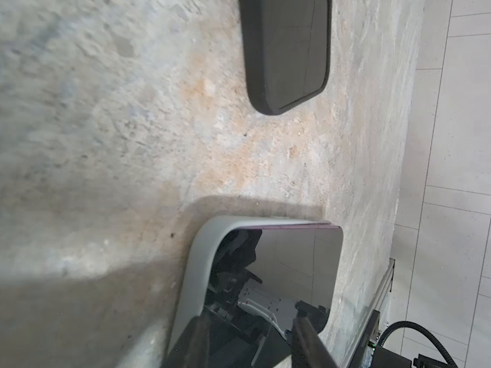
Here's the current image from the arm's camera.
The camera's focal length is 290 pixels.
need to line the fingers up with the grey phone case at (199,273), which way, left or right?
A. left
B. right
A
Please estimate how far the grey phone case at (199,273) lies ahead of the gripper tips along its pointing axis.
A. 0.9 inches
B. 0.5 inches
B
